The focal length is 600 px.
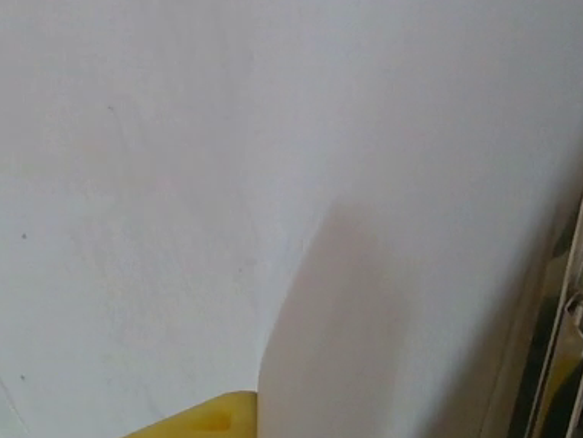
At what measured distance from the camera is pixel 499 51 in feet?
0.36

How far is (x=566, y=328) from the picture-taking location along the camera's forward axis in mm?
110

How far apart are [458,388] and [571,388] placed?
0.02m

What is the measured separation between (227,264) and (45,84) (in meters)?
0.07

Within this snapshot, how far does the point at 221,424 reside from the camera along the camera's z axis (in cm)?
8.0

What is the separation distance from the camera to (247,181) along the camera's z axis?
131 mm

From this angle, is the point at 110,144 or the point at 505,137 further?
the point at 110,144

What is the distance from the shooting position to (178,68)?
0.14 metres

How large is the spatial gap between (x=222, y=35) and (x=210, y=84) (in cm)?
1.1

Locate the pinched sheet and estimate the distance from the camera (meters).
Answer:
(300, 109), 0.124 meters

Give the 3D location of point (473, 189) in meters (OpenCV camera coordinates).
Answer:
(0.034, -0.006, 0.113)

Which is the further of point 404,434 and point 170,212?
point 170,212

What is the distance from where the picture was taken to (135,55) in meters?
0.14

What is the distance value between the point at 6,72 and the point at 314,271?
0.327 feet

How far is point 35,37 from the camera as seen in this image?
150mm

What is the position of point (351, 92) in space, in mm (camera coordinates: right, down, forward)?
(12, -25, 120)

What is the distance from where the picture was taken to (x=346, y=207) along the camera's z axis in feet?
0.40
